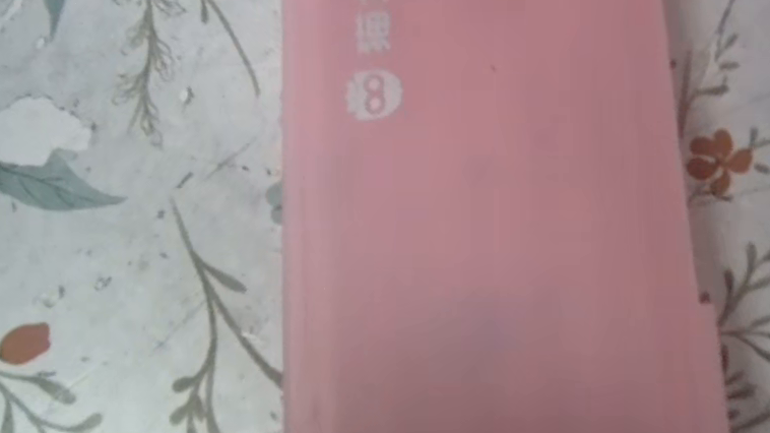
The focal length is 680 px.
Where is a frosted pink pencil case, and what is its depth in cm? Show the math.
Pixel: (530, 392)
Edge pixels: (284, 325), (707, 315)
Apparent span = sqrt((707 - 284)^2 + (325 - 315)^2) = 423 px
Physical span: about 8.4 cm
Distance from the camera = focal length * physical span / apparent span = 680 * 8.4 / 423 = 13.5 cm
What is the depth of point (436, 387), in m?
0.129
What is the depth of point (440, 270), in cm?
13.3
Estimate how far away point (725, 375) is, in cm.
13.8
